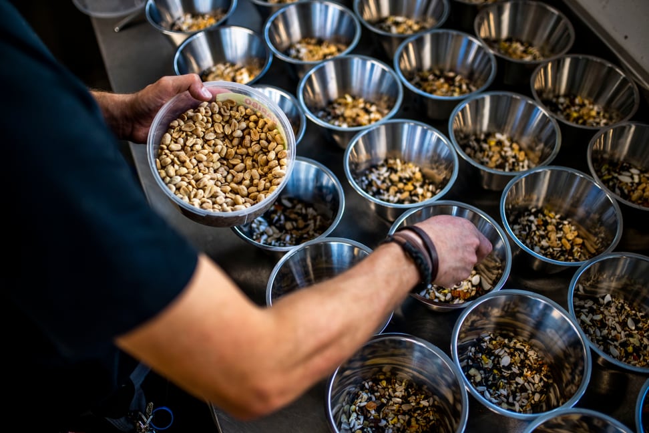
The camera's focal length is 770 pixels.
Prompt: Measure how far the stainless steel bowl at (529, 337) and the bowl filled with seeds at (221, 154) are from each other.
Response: 42.4 centimetres

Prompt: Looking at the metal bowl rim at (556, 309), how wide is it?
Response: 16.0 centimetres

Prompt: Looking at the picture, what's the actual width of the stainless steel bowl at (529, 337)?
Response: 16.8 centimetres

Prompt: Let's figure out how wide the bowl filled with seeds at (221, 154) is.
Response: 16.9 centimetres

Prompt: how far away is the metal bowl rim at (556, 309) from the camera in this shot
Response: 86.9 centimetres

